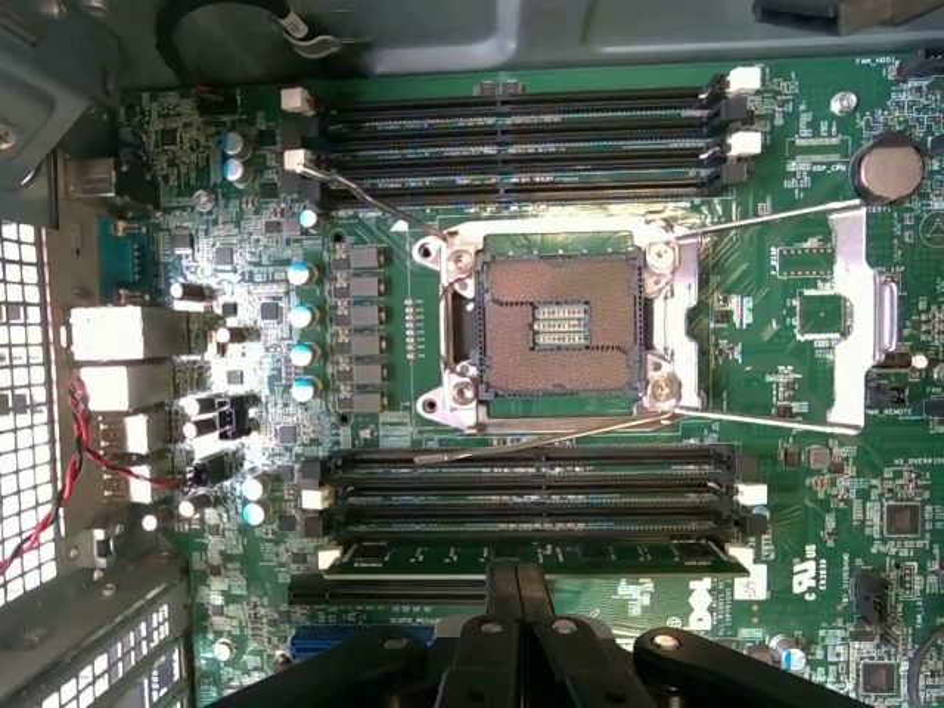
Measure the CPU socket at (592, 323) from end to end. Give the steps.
Real size ≈ 8.5 cm
Edges: (440, 326), (684, 322)
Size in the image = √((684 - 440)² + (326 - 322)²) = 244 px
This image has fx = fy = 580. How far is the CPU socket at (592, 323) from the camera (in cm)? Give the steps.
Depth = focal length · real size / size in the image = 580 · 8.5 / 244 = 20.2 cm
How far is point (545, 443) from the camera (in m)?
0.21
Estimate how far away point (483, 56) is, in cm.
20.3
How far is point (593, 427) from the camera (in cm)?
21.1
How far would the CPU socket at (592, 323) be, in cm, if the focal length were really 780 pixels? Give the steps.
Depth = focal length · real size / size in the image = 780 · 8.5 / 244 = 27.2 cm
